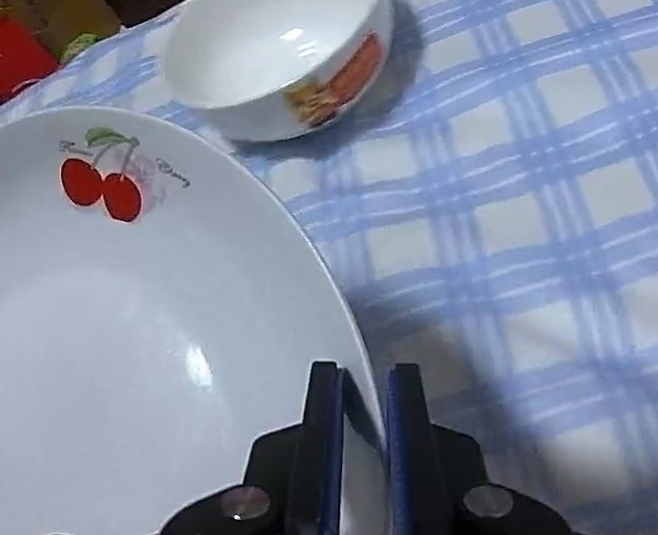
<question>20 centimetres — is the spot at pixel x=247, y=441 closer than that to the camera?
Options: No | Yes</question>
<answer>Yes</answer>
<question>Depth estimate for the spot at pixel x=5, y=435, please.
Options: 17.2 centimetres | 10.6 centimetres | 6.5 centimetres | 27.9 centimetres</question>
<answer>17.2 centimetres</answer>
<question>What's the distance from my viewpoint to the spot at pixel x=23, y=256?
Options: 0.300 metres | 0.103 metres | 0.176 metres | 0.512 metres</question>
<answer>0.176 metres</answer>
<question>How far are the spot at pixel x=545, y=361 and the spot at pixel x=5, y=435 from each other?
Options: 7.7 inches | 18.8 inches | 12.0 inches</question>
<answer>7.7 inches</answer>
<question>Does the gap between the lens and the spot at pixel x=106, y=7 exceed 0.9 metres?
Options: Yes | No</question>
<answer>Yes</answer>
